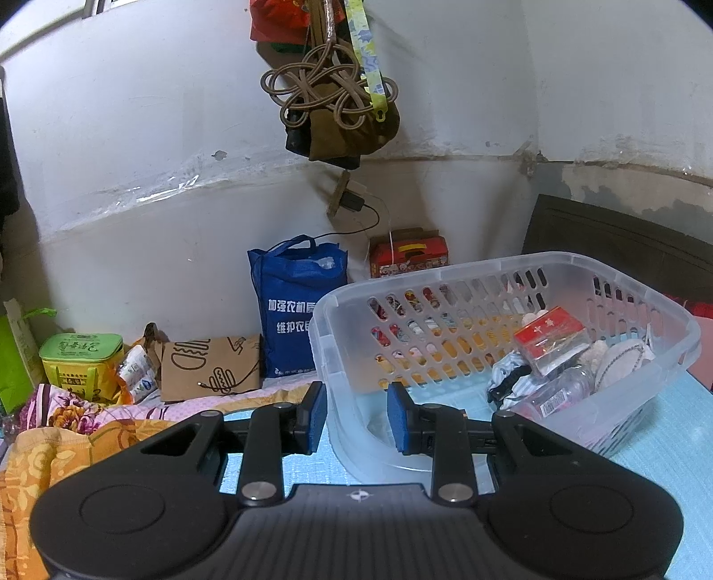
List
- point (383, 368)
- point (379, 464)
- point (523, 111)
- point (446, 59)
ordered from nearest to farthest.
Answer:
1. point (379, 464)
2. point (383, 368)
3. point (446, 59)
4. point (523, 111)

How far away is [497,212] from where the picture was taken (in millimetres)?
1165

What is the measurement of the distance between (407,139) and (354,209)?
11.72 inches

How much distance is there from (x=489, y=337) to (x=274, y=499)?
0.296 m

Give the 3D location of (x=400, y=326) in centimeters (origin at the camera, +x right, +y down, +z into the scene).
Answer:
(3.9, 0.9, 29.1)

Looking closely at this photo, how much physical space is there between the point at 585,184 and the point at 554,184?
16.1cm

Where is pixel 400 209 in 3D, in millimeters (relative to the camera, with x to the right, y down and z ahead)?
(142, -347, 1029)

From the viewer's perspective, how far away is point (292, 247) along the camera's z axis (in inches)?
36.52

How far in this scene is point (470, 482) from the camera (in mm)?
63

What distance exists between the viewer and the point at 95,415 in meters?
0.633

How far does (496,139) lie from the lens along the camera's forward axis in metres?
1.044

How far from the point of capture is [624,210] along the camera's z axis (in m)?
0.823

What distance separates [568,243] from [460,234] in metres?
0.423

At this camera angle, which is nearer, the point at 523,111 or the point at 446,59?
the point at 446,59

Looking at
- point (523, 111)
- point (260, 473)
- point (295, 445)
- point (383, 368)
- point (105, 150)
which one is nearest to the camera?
point (260, 473)

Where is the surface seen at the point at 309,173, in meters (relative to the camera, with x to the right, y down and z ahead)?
(-0.132, -0.410, 0.885)

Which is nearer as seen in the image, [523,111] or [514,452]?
[514,452]

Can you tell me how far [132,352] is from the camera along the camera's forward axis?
2.677ft

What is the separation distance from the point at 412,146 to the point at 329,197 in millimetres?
330

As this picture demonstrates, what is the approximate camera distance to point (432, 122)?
0.948m

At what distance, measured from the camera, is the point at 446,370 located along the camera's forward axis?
1.038 ft

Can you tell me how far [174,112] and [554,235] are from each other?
1.346 meters

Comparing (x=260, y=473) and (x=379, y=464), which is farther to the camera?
(x=379, y=464)
